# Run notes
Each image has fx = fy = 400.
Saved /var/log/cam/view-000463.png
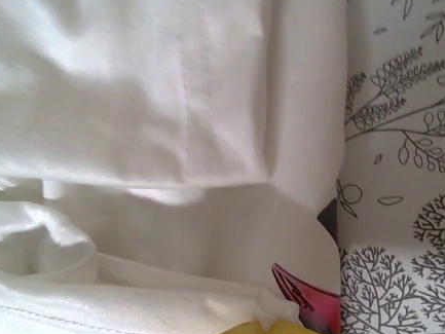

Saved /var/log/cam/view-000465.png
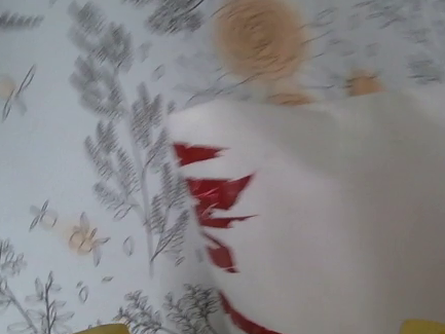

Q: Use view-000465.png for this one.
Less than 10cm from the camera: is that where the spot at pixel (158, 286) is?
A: No.
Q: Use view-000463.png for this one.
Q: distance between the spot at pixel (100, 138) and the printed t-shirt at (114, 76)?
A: Approx. 1.9cm.
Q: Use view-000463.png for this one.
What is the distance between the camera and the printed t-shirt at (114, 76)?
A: Approx. 12.6cm.
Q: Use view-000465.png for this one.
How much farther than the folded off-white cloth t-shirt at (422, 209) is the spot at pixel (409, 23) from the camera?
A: Approx. 2.6cm.
